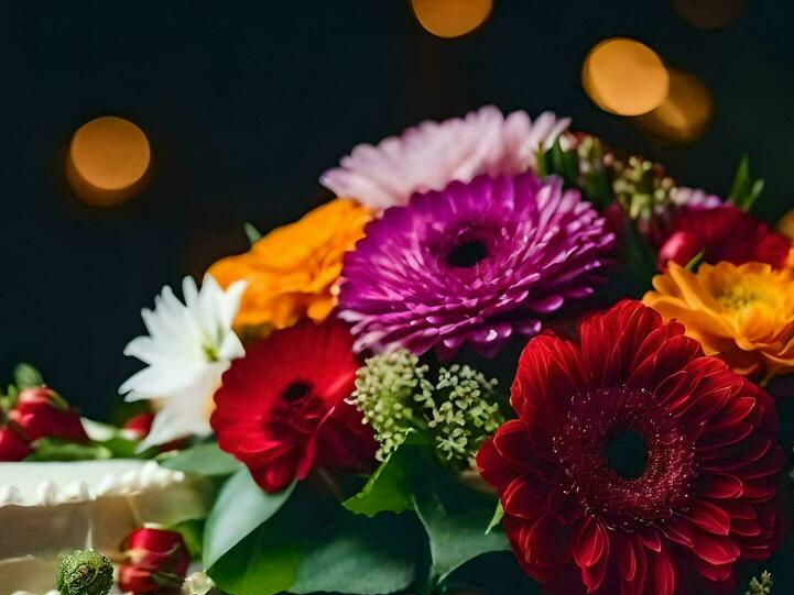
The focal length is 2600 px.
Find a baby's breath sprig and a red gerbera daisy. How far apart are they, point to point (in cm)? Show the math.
Baby's breath sprig: at (426, 406), depth ≈ 91.1 cm
Red gerbera daisy: at (635, 469), depth ≈ 85.2 cm
Difference across the image ≈ 6.6 cm
Depth difference = 91.1 - 85.2 = 5.9 cm
Distance = sqrt(difference across the image^2 + depth difference^2) = sqrt(6.6^2 + 5.9^2) = 8.9 cm
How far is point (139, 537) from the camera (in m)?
0.928
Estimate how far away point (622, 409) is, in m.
0.849
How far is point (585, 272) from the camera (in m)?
0.880
